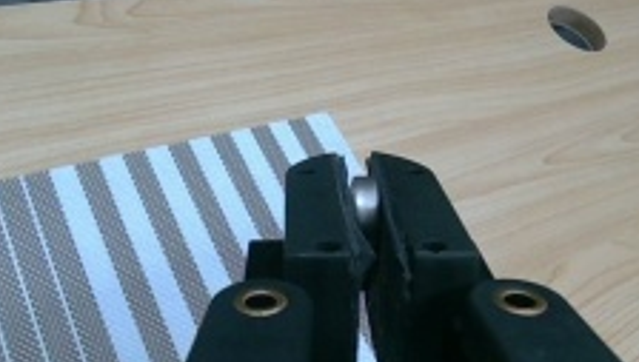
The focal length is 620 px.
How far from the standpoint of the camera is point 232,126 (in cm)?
33.1

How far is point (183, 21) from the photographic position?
14.57 inches

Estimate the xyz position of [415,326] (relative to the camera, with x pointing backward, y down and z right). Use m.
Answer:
(-0.086, 0.021, 0.013)

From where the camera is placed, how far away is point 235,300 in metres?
0.076

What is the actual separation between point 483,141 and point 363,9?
122 millimetres

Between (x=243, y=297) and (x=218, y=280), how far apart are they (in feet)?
0.668

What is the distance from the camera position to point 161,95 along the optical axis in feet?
1.086

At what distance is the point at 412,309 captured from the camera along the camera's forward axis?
85 mm

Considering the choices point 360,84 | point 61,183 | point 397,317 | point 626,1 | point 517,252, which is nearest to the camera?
point 397,317

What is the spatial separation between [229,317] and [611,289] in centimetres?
31.5

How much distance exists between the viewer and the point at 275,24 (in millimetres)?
389

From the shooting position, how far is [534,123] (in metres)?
0.400

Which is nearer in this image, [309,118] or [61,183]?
[61,183]

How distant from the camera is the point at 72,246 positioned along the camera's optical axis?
26.7cm

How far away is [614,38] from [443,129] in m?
0.209

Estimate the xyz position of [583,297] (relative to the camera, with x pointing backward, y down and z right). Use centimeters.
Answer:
(-32.4, 6.2, 14.0)

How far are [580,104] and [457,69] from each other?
0.296 feet

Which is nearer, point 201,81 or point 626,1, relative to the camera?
point 201,81

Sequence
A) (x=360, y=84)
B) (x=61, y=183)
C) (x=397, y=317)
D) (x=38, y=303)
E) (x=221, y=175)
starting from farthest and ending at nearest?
(x=360, y=84), (x=221, y=175), (x=61, y=183), (x=38, y=303), (x=397, y=317)

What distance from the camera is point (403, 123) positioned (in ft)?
1.203

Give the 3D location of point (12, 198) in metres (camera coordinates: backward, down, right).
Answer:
(-0.273, 0.008, -0.136)

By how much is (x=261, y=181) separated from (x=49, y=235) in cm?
10.2

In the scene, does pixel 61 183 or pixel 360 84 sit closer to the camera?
pixel 61 183
